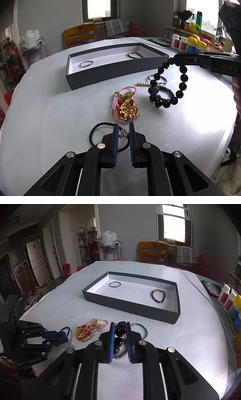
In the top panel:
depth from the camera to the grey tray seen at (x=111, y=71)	23.1 cm.
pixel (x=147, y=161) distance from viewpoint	6.0 cm.
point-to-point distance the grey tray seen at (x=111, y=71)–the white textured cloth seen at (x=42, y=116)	18.6 cm.
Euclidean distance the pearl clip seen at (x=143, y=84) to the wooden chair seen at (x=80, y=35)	124.1 cm.
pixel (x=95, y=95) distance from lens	20.1 cm.
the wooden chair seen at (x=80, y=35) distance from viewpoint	103.1 cm.
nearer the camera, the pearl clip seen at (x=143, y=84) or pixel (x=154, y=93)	Pixel (x=154, y=93).
